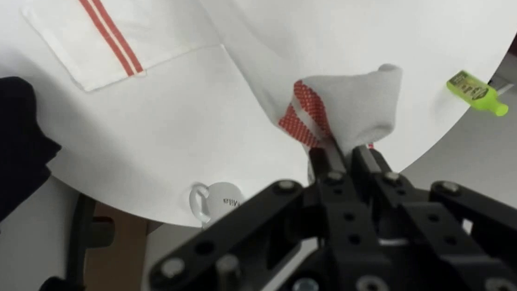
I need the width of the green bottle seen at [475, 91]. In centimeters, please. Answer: 4.8
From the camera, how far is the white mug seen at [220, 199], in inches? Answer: 25.8
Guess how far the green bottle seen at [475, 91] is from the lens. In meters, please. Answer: 0.611
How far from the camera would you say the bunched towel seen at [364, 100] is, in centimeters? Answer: 16.7
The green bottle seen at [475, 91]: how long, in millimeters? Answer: 116
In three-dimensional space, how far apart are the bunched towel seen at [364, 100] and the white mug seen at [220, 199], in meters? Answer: 0.536
